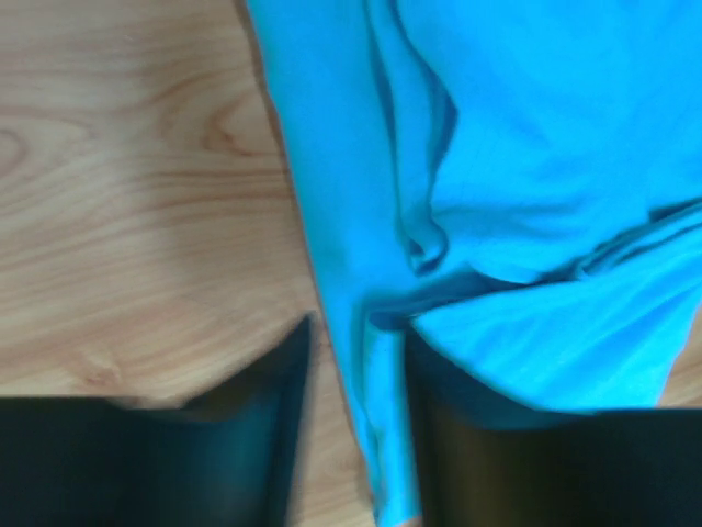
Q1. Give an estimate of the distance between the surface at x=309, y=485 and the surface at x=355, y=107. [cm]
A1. about 22.4 centimetres

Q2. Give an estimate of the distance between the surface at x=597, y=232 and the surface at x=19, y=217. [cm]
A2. about 21.9 centimetres

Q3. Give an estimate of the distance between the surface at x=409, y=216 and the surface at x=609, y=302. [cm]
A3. about 12.6 centimetres

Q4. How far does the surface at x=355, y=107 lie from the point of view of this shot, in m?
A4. about 0.137 metres

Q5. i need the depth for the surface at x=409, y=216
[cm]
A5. about 16.0 centimetres

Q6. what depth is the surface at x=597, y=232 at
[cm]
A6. about 19.0 centimetres

